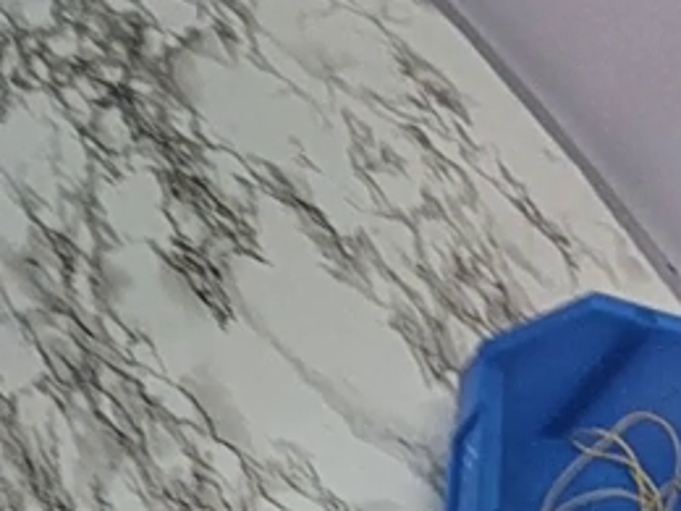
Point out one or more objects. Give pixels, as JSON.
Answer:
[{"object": "tan wires", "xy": [653, 493]}]

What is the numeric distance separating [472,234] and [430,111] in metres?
0.121

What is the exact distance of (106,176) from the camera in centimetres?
54.4

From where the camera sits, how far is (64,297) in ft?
1.573

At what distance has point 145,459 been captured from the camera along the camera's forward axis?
0.436 meters

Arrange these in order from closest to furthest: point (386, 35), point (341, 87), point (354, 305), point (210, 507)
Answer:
point (210, 507), point (354, 305), point (341, 87), point (386, 35)

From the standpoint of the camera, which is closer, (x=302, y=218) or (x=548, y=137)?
(x=302, y=218)

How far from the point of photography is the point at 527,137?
2.263 feet

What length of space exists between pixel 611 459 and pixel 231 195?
0.281 m

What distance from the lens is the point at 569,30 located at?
69.6cm

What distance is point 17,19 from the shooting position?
615 mm

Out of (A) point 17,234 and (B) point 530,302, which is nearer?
(A) point 17,234

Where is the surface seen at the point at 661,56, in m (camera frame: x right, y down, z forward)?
(0.238, -0.135, 0.626)

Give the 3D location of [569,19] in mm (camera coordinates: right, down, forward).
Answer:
(187, -180, 693)

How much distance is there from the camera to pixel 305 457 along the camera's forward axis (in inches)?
18.24

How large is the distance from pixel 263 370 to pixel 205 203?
0.400 feet

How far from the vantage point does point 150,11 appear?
2.175ft

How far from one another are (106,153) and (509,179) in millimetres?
287
